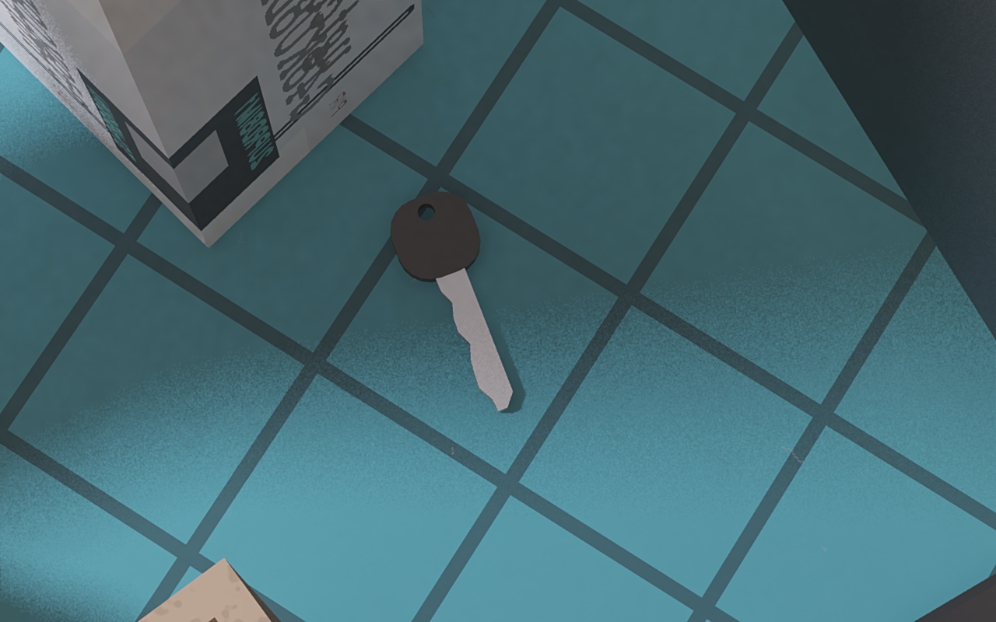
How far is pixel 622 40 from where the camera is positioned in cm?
58.7

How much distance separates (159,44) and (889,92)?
0.13 m

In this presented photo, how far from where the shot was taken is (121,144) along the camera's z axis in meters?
0.55

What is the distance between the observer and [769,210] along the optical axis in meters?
0.58

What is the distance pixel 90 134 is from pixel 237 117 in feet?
0.26

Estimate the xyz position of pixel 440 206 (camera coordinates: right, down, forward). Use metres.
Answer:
(-0.013, -0.024, 0.575)

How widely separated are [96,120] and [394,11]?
0.07 meters

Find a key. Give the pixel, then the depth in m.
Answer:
(447, 265), 0.572 m

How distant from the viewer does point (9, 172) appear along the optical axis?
1.898 ft

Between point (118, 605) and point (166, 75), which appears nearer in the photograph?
point (166, 75)

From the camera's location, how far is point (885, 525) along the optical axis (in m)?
0.56

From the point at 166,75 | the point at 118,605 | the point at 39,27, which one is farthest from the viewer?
the point at 118,605

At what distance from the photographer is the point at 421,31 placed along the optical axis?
0.58m

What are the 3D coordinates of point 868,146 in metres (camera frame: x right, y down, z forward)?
(0.086, -0.038, 0.583)

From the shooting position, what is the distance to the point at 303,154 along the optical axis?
577 mm

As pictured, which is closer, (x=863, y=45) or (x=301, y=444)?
(x=863, y=45)

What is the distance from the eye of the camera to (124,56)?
0.43m

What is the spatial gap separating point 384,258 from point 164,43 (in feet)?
0.46
